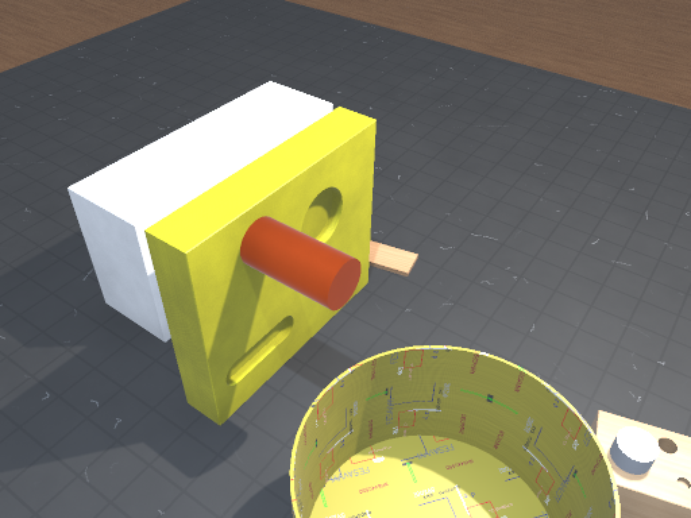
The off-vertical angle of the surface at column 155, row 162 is 90°.
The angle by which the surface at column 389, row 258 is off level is 0°.
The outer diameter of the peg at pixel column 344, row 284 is 0.031 m.
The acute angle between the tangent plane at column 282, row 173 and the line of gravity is 90°.
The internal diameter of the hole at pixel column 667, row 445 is 0.011 m.
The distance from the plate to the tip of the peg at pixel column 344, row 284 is 0.063 m.
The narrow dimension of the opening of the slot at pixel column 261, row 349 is 0.021 m.
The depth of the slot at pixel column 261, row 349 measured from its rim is 0.007 m.
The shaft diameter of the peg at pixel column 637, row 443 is 0.023 m.
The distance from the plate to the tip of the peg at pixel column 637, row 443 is 0.013 m.
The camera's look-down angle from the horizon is 41°.
